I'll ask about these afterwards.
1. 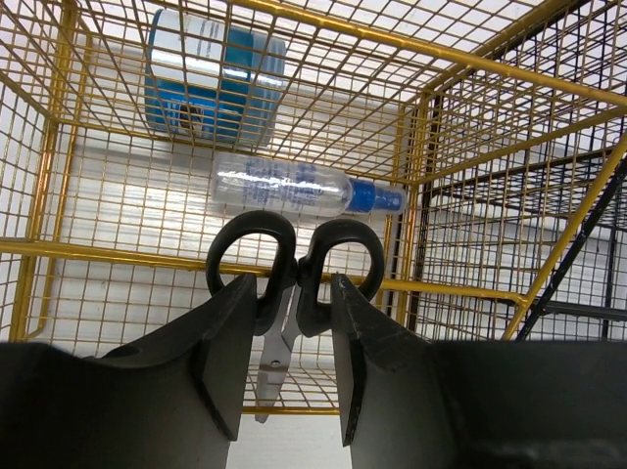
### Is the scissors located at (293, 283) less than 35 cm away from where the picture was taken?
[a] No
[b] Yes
[b] Yes

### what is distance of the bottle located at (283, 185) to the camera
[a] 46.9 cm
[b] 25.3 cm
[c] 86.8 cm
[b] 25.3 cm

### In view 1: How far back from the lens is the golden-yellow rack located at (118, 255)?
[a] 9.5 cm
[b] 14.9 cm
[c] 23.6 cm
[b] 14.9 cm

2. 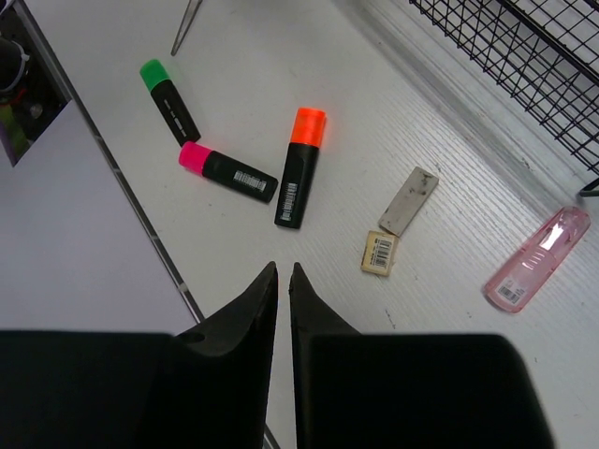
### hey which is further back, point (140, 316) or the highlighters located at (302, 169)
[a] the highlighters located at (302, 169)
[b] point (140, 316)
[b] point (140, 316)

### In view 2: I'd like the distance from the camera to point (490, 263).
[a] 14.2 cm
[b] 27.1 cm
[b] 27.1 cm

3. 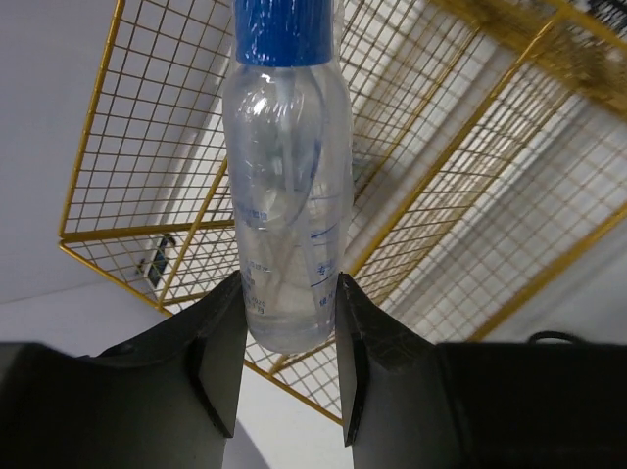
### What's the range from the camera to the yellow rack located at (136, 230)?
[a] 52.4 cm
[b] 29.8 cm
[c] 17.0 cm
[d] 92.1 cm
[b] 29.8 cm

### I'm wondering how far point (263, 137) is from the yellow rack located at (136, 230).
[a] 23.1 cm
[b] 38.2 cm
[a] 23.1 cm

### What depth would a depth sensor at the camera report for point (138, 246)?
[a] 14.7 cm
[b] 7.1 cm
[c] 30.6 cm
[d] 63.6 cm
[d] 63.6 cm

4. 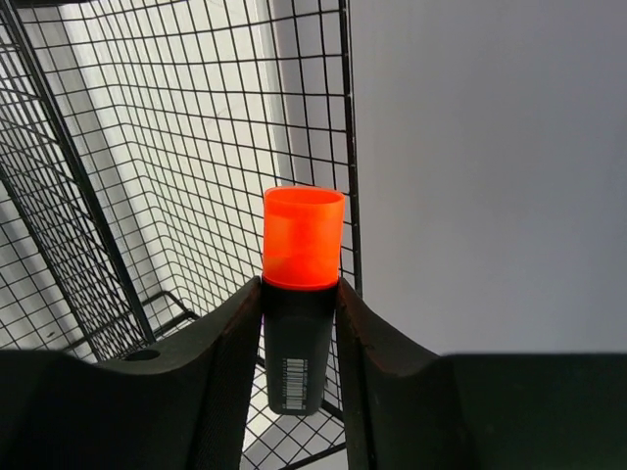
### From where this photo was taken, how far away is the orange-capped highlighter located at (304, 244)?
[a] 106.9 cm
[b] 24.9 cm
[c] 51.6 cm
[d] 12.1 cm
[d] 12.1 cm

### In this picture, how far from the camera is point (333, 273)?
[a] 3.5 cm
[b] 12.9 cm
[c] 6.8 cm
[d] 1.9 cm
[b] 12.9 cm

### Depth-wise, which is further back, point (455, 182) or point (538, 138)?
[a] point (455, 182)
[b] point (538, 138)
[a] point (455, 182)

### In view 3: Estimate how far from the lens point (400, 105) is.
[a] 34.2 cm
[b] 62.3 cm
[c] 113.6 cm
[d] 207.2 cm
[a] 34.2 cm

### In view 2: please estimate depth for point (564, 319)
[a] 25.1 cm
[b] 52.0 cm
[a] 25.1 cm

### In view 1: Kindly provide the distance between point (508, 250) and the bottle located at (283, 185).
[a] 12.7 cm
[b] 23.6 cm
[b] 23.6 cm

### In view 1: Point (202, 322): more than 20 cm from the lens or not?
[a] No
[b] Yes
[a] No

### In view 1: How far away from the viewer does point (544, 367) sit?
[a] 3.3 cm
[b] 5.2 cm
[a] 3.3 cm

